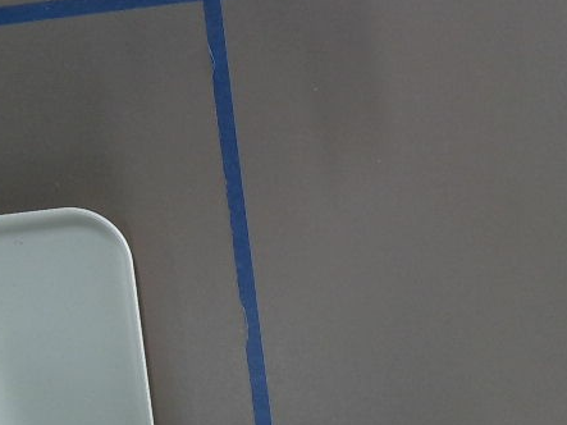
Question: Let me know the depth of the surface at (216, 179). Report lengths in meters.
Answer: Its depth is about 0.343 m.

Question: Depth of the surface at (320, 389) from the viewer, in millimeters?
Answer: Its depth is about 358 mm.

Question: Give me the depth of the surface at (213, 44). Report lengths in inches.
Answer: It's about 13.3 in away.

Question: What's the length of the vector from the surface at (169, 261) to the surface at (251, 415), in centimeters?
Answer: roughly 10.6 cm

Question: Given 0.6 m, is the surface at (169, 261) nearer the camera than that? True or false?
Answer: True

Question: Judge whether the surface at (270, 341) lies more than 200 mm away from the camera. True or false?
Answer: True

